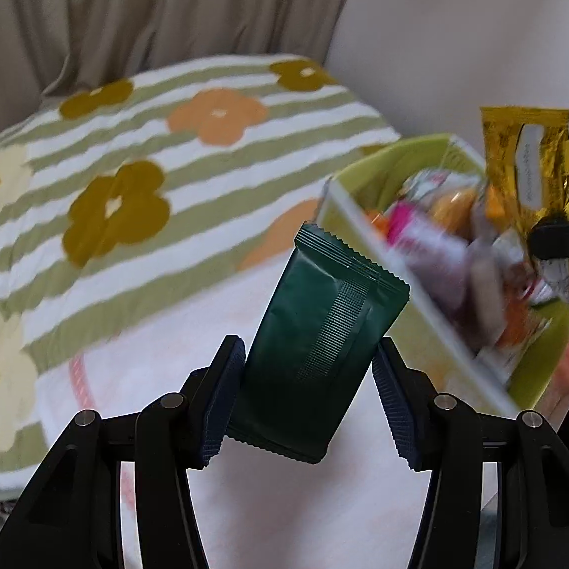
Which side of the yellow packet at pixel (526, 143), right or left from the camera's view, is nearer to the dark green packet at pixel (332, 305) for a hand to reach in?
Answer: Left
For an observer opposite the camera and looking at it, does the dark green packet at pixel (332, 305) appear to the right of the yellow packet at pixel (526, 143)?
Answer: Yes
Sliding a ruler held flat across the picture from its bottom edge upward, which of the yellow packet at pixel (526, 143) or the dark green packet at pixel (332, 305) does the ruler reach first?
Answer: The dark green packet
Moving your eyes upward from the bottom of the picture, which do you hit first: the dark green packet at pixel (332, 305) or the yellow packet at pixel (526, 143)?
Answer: The dark green packet
